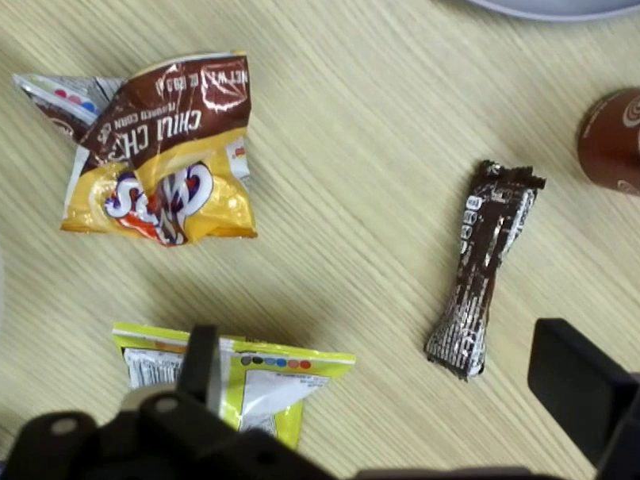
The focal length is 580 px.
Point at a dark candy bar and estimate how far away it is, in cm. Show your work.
Position in the image: (503, 189)
Edges: (446, 367), (513, 168)
Size in pixels = sqrt((513 - 446)**2 + (367 - 168)**2) = 210 px
Actual size ~ 11.7 cm
Distance = focal length * actual size / size in pixels = 580 * 11.7 / 210 = 32.3 cm
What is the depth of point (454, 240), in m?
0.34
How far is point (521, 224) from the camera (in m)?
0.31
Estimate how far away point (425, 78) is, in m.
0.31
